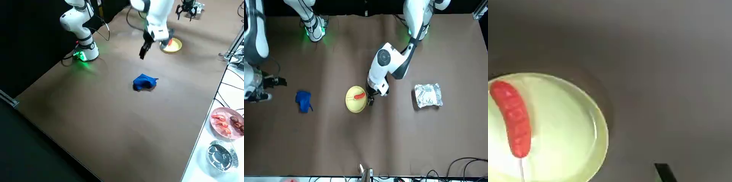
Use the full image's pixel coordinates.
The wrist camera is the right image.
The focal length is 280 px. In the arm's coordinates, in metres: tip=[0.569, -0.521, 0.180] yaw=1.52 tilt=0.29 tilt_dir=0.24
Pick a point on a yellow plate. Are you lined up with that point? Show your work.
Yellow plate: pixel (567, 139)
Going straight down, the gripper lands at: (567, 57)
Gap right in the picture ≈ -0.004 m
Gap up in the picture ≈ -0.110 m
Picture right, in the arm's axes = (cos(yaw), sin(yaw)) = (cos(1.52), sin(1.52)) = (0.051, 0.999)
Picture up, in the arm's axes = (-sin(yaw), cos(yaw)) = (-0.999, 0.051)
Move = gap right * picture right + gap up * picture up = -0.004 * (0.051, 0.999) + (-0.110) * (-0.999, 0.051) = (0.110, -0.010) m
Target = tip + move = (0.569, -0.521) + (0.110, -0.010) = (0.679, -0.531) m
Distance to move = sqrt(0.110^2 + (-0.010)^2) = 0.110 m
Lined up (within 0.02 m)? 0.110 >= 0.02, so no
